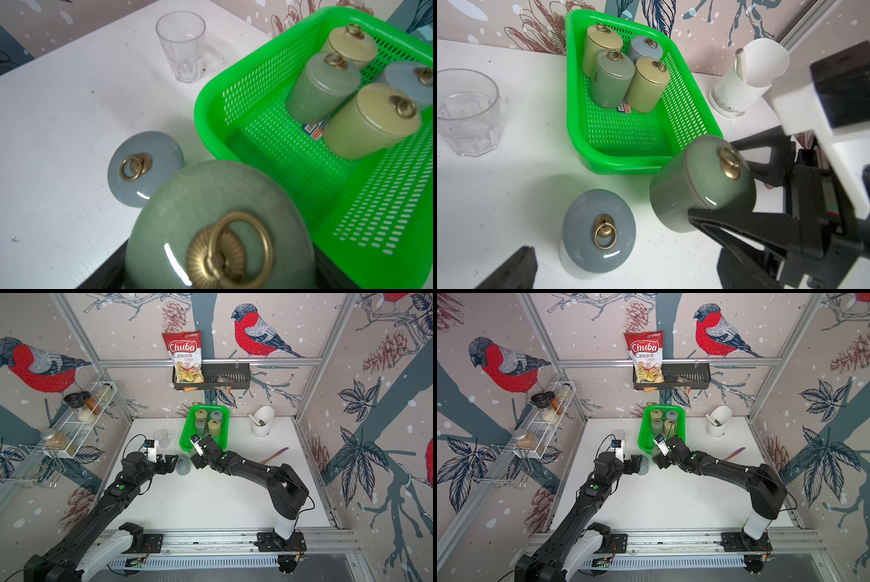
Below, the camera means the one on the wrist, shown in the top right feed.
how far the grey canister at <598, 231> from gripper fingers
around 11.0 cm
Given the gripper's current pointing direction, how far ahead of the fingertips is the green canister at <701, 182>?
around 7.6 cm
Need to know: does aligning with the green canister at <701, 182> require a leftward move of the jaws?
no
